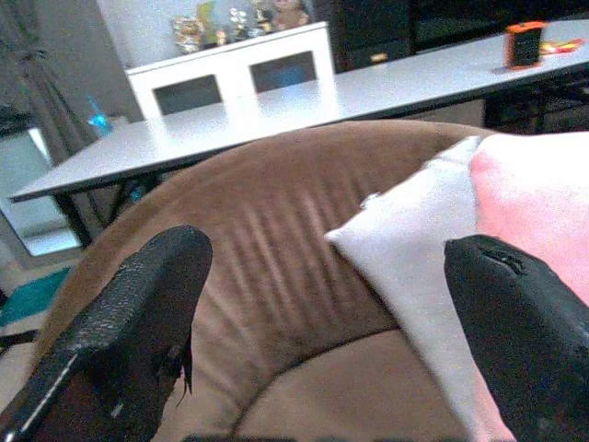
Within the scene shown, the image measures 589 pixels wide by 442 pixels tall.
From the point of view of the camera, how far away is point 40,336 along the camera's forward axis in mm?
455

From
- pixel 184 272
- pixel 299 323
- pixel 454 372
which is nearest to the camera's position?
pixel 184 272

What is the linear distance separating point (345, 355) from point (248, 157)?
0.388 meters

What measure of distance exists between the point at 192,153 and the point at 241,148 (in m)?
0.137

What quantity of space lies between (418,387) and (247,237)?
1.146 ft

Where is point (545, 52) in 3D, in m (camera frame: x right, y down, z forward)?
(0.593, -0.408, 0.902)

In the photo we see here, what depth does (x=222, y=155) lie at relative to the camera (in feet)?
2.238

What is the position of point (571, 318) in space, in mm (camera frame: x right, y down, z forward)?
(45, 16, 62)

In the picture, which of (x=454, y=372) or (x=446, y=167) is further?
(x=446, y=167)

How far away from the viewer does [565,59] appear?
32.60 inches

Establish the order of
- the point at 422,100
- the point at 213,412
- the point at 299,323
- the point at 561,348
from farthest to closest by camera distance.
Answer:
the point at 422,100 → the point at 299,323 → the point at 213,412 → the point at 561,348

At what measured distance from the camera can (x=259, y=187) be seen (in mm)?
633

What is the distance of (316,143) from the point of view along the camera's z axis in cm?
66.9

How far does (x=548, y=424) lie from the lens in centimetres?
6.5

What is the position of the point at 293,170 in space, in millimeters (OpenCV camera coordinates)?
(-11, -86, 648)

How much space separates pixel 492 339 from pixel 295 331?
58.0 cm

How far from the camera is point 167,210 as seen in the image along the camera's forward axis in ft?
1.938

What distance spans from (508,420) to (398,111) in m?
0.751

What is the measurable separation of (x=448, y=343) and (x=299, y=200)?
1.038ft

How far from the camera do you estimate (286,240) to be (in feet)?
2.050

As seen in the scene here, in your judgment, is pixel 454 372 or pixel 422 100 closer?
pixel 454 372

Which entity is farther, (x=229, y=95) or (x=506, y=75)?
(x=229, y=95)

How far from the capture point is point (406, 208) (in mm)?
534
